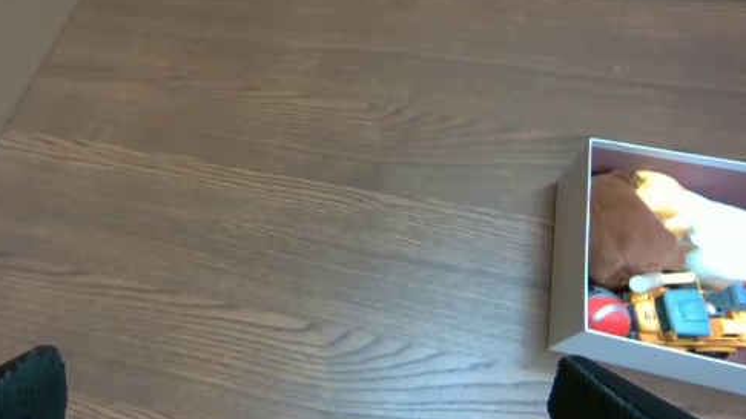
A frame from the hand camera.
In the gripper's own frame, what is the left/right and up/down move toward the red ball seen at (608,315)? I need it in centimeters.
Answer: 26.3 cm to the right, then 21.6 cm down
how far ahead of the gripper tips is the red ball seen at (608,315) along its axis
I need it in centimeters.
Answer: around 27.9 cm
